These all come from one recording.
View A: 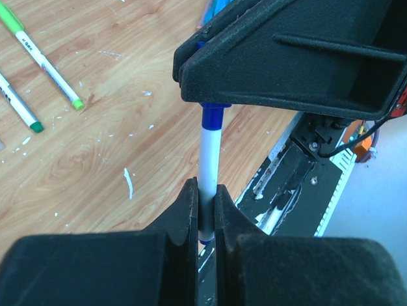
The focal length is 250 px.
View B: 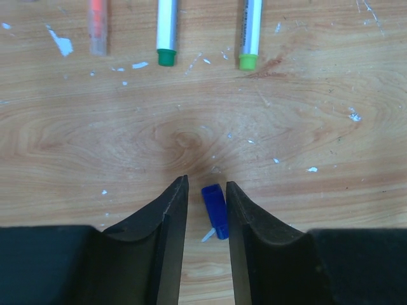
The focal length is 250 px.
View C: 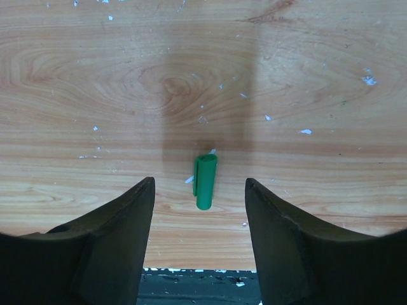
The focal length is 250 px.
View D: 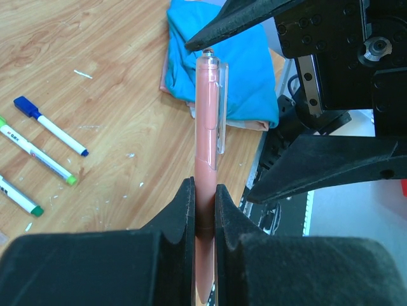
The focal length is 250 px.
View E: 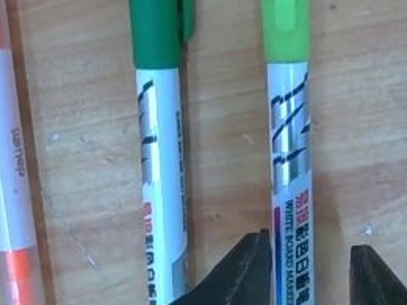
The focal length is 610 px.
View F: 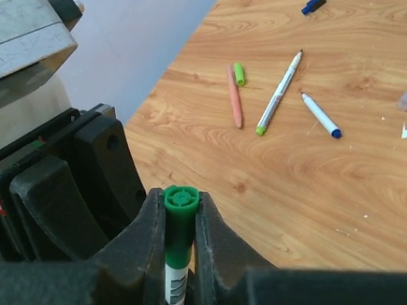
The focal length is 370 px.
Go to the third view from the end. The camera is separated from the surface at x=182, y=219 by 89 millimeters.
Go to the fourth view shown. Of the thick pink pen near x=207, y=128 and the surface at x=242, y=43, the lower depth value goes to the thick pink pen near x=207, y=128.
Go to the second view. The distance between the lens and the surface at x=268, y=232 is 74 millimeters.
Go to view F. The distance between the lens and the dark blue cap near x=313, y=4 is 486 millimeters.
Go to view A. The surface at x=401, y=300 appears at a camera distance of 30 millimeters.
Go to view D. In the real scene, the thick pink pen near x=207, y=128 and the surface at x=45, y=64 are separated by 339 millimeters, point to point.
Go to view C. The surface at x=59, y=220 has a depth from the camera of 201 millimeters.
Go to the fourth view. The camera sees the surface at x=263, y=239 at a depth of 34 millimeters.
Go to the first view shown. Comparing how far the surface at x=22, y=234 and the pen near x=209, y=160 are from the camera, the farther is the surface at x=22, y=234.
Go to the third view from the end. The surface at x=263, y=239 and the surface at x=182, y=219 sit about 59 millimeters from each other.
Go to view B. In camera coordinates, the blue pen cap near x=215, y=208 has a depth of 148 millimeters.
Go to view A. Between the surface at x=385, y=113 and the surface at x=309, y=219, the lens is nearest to the surface at x=385, y=113.
